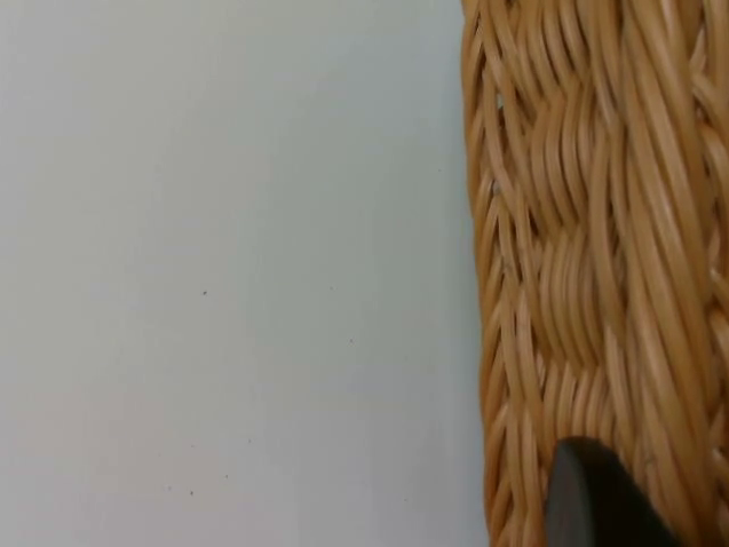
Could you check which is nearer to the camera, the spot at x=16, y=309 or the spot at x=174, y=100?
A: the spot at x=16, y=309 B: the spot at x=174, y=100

A

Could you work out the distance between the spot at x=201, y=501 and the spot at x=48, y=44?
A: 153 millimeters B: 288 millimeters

A

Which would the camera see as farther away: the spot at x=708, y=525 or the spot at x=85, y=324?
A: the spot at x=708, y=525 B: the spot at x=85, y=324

B

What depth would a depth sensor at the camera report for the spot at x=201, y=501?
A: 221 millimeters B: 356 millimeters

A

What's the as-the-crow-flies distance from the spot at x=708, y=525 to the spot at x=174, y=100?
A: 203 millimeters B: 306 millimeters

A

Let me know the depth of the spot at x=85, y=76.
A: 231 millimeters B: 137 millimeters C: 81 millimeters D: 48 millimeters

A

